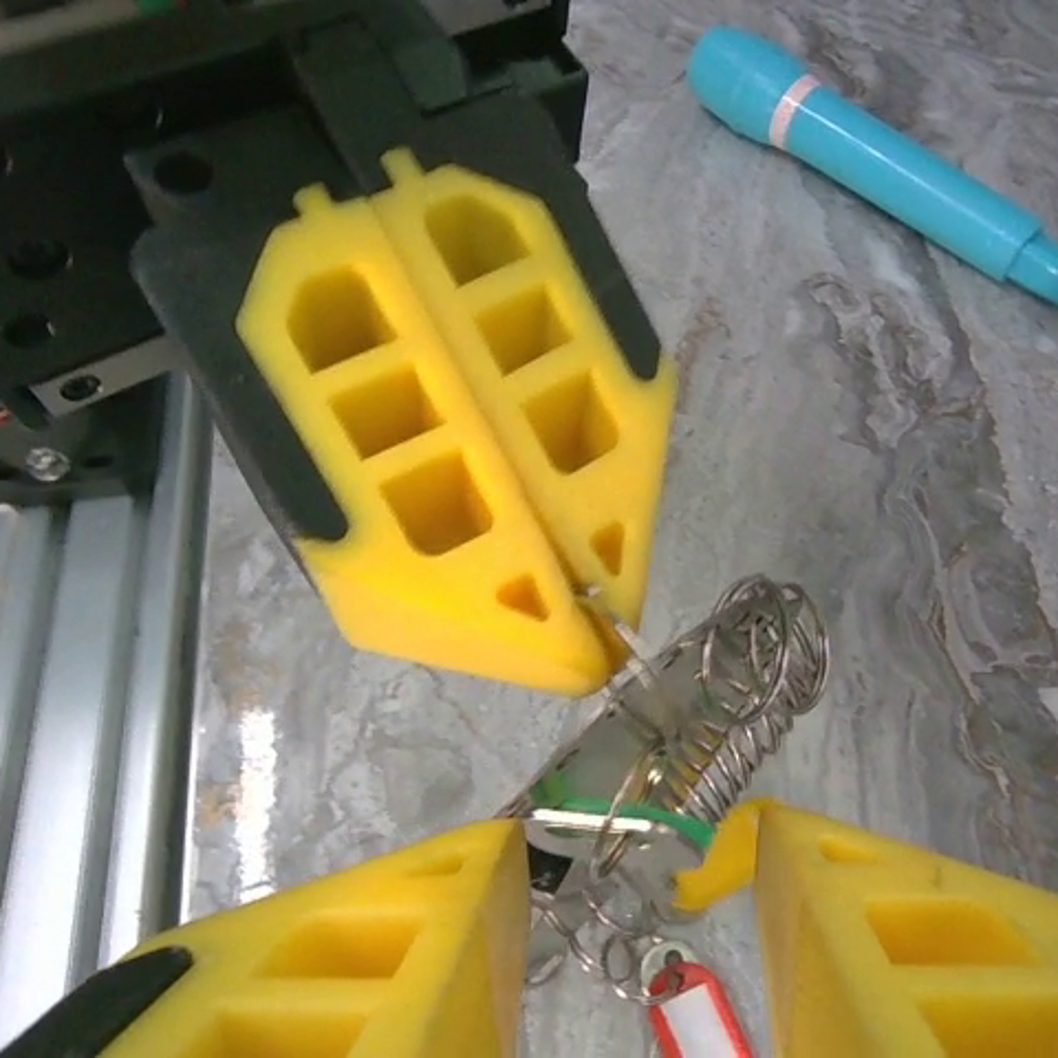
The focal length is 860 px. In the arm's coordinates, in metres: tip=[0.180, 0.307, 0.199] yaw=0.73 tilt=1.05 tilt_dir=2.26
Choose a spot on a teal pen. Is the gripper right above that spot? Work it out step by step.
Teal pen: at (748, 78)
Going straight down, the gripper lands at: (608, 1018)
Gap right in the image ≈ 0.067 m
Gap up in the image ≈ 0.410 m
Image right, in the arm's axes = (cos(yaw), sin(yaw)) = (cos(0.73), sin(0.73)) = (0.745, 0.667)
Image up, in the arm's axes = (-sin(yaw), cos(yaw)) = (-0.667, 0.745)
Move = gap right × image right + gap up × image up = 0.067 × (0.745, 0.667) + 0.410 × (-0.667, 0.745) = (-0.224, 0.350) m
Goal = tip + move = (0.180, 0.307) + (-0.224, 0.350) = (-0.044, 0.657) m
Length of the move = √((-0.224)² + 0.350²) = 0.416 m
Lined up (within 0.02 m)? 0.416 ≥ 0.02, so no
